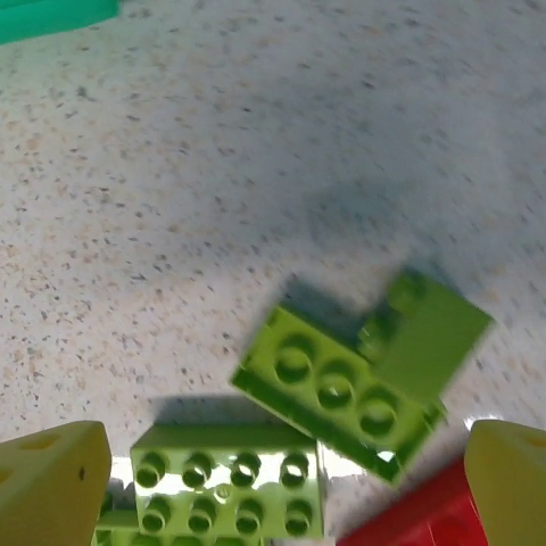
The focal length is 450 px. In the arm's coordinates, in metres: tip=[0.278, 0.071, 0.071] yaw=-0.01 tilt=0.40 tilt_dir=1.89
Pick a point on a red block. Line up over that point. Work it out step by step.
Red block: pixel (433, 516)
Where the gripper would land: (308, 370)
Gap right in the picture ≈ 0.039 m
Gap up in the picture ≈ -0.045 m
Picture right, in the arm's axes = (cos(yaw), sin(yaw)) = (cos(-0.01), sin(-0.01)) = (1.000, -0.010)
Picture up, in the arm's axes = (-sin(yaw), cos(yaw)) = (0.010, 1.000)
Move = gap right · picture right + gap up · picture up = 0.039 · (1.000, -0.010) + (-0.045) · (0.010, 1.000) = (0.039, -0.045) m
New position = tip + move = (0.278, 0.071) + (0.039, -0.045) = (0.317, 0.026) m
Distance to move = √(0.039² + (-0.045)²) = 0.060 m
Already lined up (within 0.02 m)? 0.060 ≥ 0.02, so no
